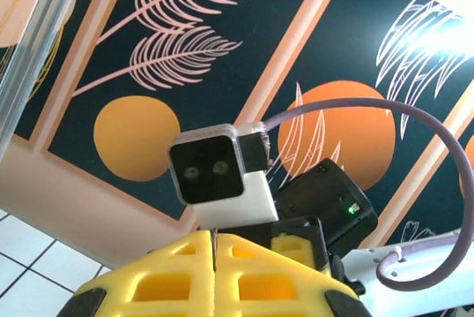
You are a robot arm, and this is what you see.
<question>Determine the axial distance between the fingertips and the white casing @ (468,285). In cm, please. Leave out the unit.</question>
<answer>14.7</answer>
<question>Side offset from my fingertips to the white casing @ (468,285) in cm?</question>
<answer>right 23.3</answer>
